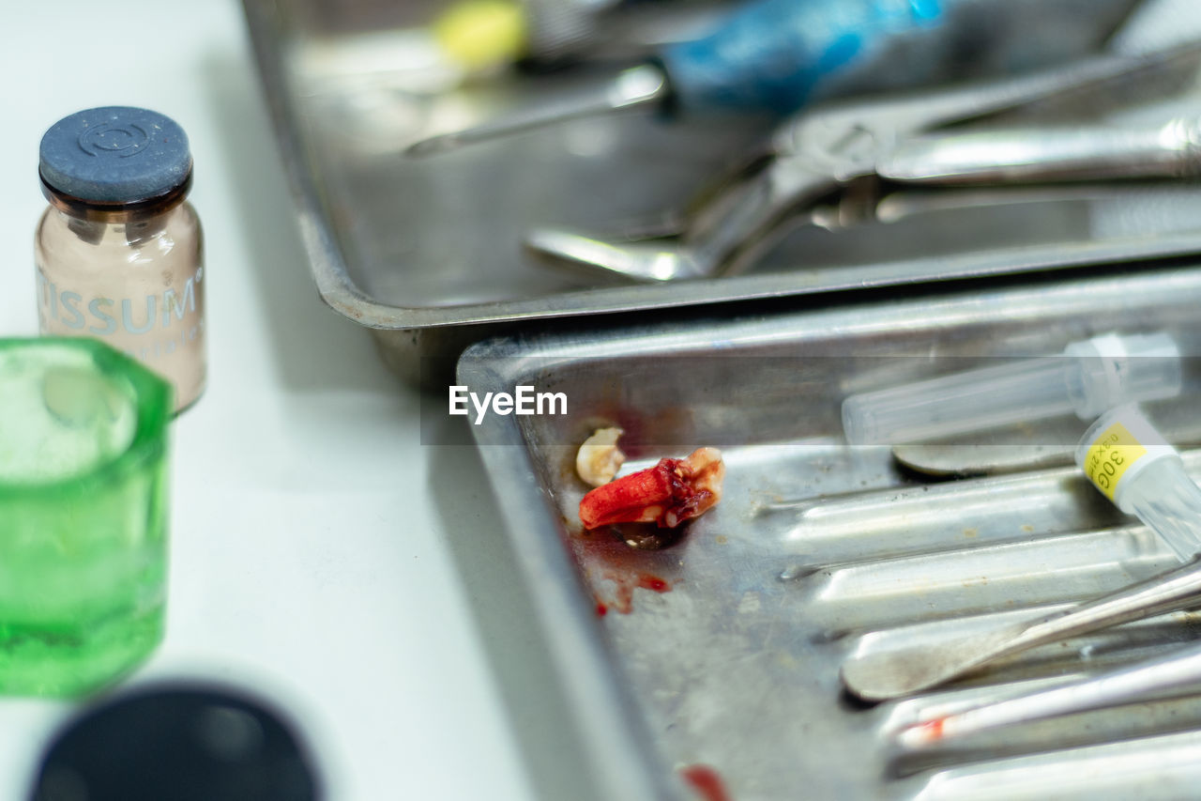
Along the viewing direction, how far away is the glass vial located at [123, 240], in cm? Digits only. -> 23.1
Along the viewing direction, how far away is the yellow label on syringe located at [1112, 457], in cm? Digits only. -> 24.9
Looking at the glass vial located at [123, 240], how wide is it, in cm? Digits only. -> 2.2
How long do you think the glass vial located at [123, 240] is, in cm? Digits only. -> 4.1
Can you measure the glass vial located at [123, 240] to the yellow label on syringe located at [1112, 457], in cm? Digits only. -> 13.8
